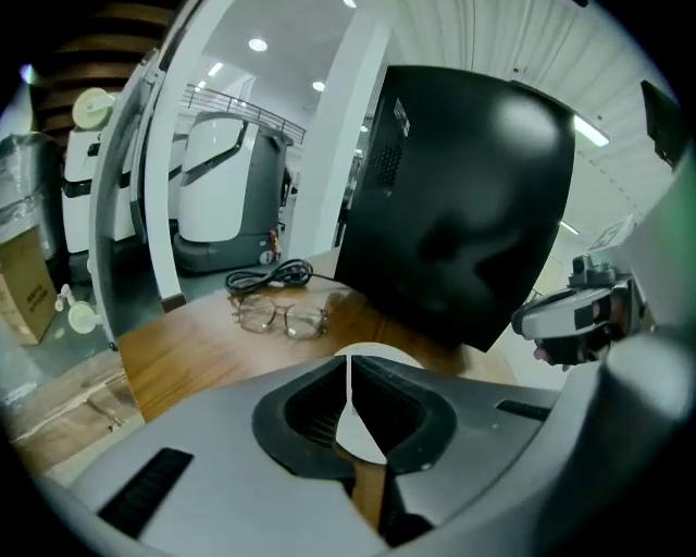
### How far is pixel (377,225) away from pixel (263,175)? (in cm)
142.8 centimeters

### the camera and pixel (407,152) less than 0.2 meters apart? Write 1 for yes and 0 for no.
0

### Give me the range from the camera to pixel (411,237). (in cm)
37.4 centimeters

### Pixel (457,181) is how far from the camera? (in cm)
28.5 centimeters

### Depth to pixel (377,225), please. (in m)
0.405 meters

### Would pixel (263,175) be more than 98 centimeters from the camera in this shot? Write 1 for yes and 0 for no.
1

